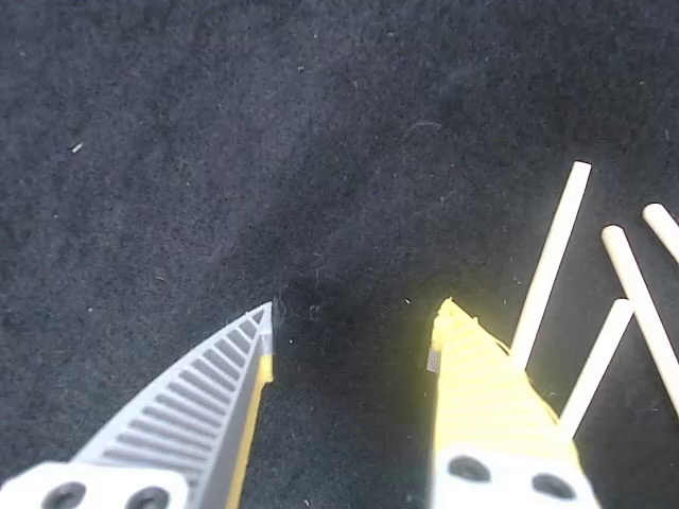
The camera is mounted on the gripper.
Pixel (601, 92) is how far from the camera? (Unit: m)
approximately 0.139 metres
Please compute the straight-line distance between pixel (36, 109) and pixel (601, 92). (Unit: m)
approximately 0.157 metres
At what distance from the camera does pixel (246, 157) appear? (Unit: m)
approximately 0.134 metres
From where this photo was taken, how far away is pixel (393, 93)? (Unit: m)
approximately 0.135 metres
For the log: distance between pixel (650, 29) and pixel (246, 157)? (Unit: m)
approximately 0.121 metres
